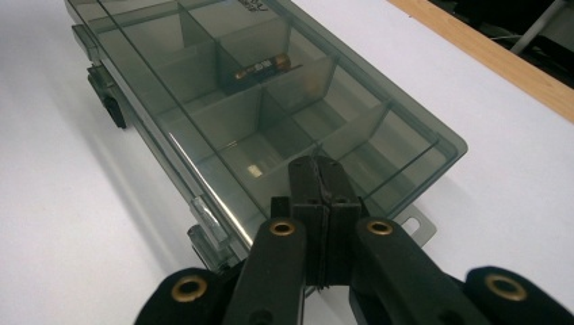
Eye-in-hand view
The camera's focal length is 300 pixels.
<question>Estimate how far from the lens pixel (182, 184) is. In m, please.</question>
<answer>About 0.131 m from the camera.</answer>
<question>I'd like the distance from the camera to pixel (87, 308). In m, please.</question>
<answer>Maybe 0.134 m.</answer>
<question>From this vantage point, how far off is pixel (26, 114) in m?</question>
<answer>Somewhere near 0.184 m.</answer>
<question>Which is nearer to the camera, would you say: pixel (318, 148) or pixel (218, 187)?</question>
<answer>Pixel (218, 187).</answer>
